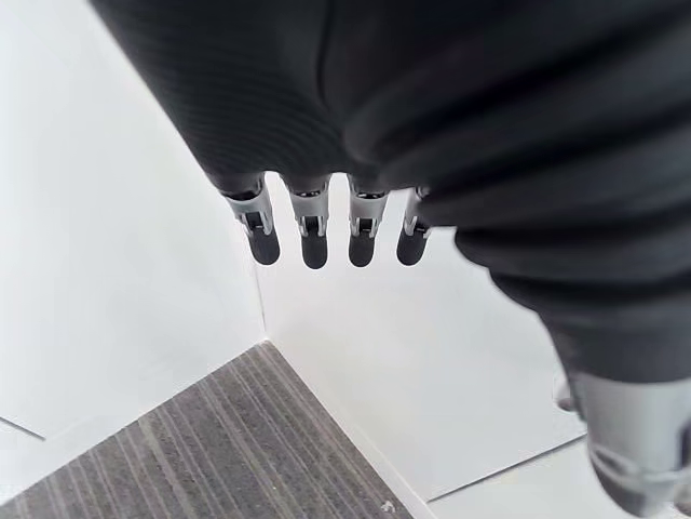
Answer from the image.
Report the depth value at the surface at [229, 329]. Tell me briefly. Around 59.8 cm.
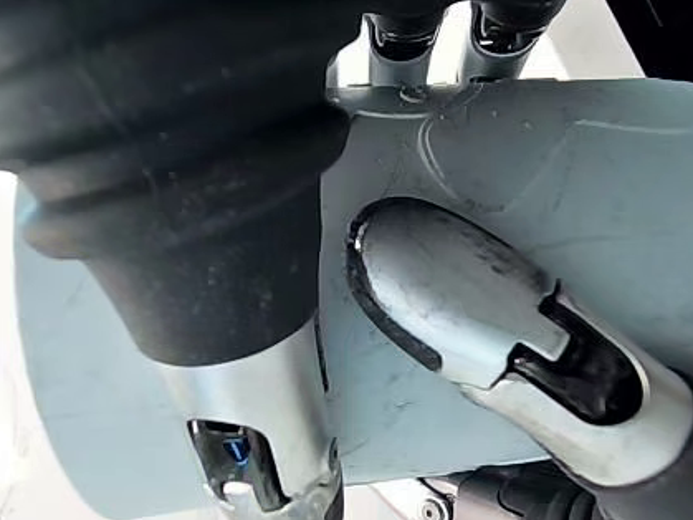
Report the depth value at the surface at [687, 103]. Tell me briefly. Around 10.5 cm.
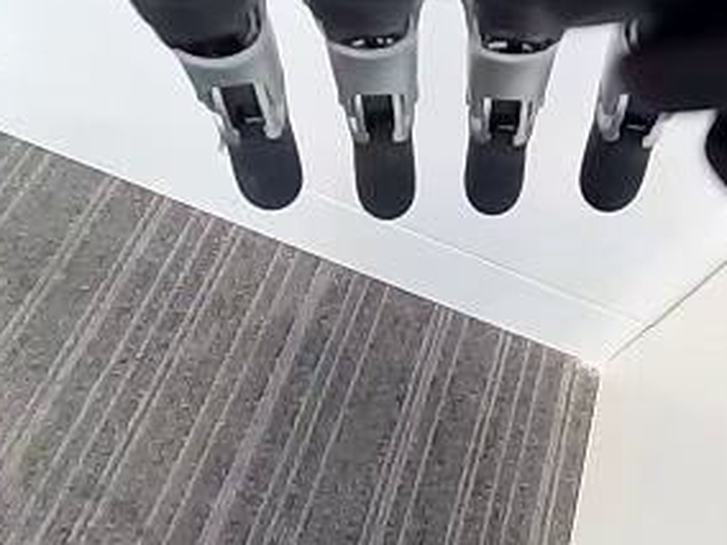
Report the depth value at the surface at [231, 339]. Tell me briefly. Around 63.5 cm.
